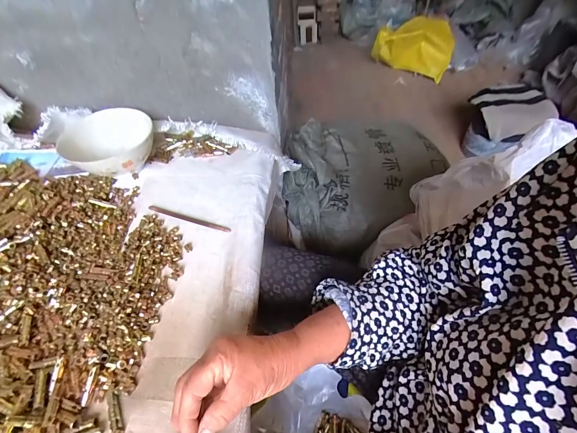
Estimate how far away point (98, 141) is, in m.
0.472
